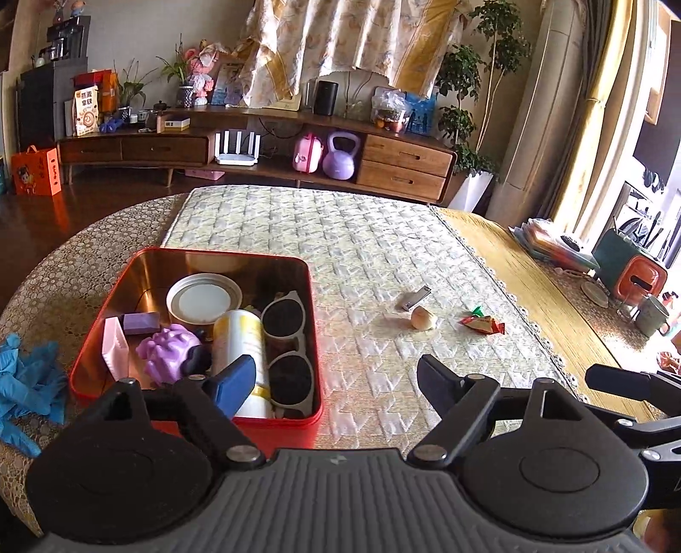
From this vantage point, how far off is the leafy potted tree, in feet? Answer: 4.5 ft
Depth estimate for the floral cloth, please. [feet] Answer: 4.5 ft
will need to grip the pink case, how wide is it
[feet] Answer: 0.5 ft
